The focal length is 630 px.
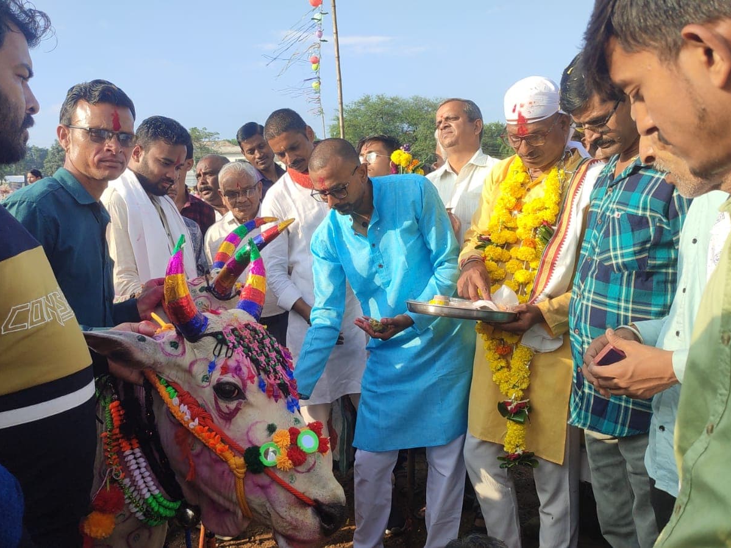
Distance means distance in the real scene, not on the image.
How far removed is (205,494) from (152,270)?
233 centimetres

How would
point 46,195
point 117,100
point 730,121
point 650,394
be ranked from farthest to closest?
1. point 117,100
2. point 46,195
3. point 650,394
4. point 730,121

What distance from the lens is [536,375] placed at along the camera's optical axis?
3.75 m

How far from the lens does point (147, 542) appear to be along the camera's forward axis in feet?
8.74

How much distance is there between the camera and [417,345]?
412cm

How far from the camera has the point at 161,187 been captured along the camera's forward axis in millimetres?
4836

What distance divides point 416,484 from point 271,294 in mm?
2243

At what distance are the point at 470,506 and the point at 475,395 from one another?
194 centimetres

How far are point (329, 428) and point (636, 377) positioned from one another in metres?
3.14

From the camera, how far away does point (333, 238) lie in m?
4.47

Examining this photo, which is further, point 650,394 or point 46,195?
point 46,195

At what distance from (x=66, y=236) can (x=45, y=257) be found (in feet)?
3.16

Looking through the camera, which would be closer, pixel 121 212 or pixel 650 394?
pixel 650 394

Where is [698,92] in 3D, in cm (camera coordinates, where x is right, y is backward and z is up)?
(70, -135, 38)

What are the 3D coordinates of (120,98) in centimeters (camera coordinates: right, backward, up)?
(-145, -365, 104)

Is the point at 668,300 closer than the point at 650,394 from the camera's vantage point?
No

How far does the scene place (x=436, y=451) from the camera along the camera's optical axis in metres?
4.17

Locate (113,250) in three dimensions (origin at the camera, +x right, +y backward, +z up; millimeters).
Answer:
(-1835, -4493, 169)

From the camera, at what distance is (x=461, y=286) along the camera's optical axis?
155 inches

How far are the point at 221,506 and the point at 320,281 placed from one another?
216cm

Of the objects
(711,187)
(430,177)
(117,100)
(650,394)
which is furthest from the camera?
(430,177)

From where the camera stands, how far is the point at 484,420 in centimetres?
389

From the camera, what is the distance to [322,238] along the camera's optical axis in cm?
451
